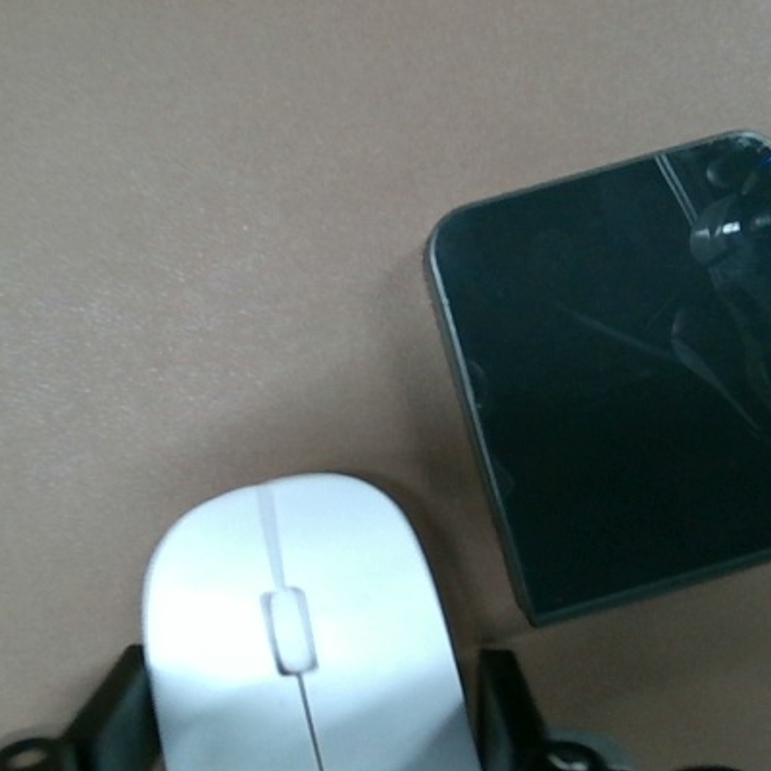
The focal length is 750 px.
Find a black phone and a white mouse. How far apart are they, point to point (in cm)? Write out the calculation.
Black phone: at (650, 383), depth ~ 14.2 cm
White mouse: at (291, 660), depth ~ 13.7 cm
Offset in the image plane ~ 8.5 cm
Depth offset = 14.2 - 13.7 = 0.5 cm
Straight-line distance = sqrt(offset in the image plane**2 + depth offset**2) = sqrt(8.5**2 + 0.5**2) = 8.5 cm
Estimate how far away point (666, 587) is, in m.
0.144
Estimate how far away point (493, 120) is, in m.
0.159
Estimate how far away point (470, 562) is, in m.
0.160
